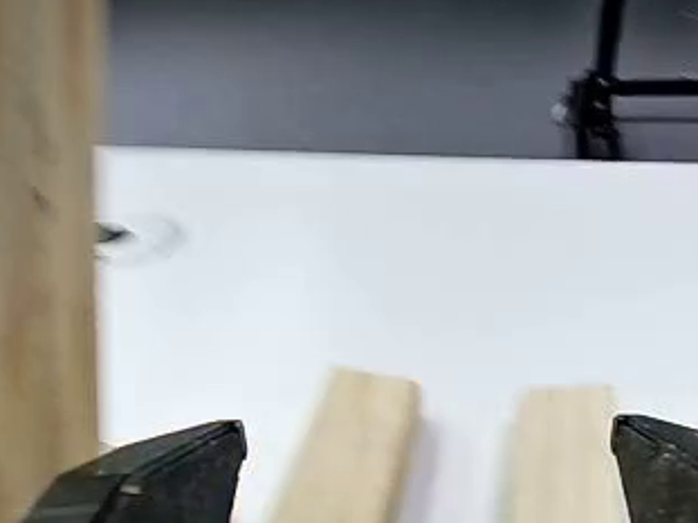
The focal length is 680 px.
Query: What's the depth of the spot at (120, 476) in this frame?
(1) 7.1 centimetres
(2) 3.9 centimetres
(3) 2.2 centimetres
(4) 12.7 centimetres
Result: 1
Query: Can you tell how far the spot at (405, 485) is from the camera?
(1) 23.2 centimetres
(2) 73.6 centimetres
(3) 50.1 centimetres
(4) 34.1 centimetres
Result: 1
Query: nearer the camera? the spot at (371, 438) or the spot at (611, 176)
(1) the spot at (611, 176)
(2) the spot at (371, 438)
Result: 2
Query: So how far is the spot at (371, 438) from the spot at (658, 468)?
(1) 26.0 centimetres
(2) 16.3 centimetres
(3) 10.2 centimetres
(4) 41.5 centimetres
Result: 2
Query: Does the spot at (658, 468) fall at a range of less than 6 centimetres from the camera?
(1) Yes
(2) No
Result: 2
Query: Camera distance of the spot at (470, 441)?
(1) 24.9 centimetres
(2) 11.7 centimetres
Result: 1
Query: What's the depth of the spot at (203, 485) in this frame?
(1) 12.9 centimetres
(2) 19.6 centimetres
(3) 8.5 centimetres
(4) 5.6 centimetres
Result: 3
